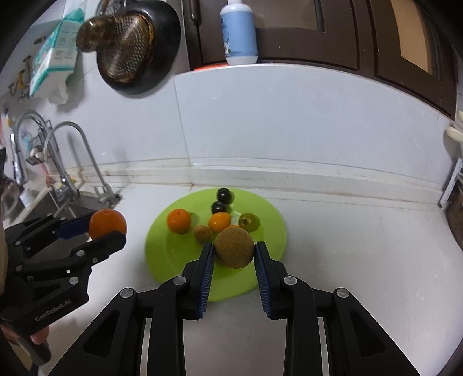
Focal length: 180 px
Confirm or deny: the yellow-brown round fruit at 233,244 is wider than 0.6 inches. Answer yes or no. yes
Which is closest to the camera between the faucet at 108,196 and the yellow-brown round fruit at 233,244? The yellow-brown round fruit is closest.
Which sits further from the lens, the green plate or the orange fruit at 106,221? The green plate, it's more distant.
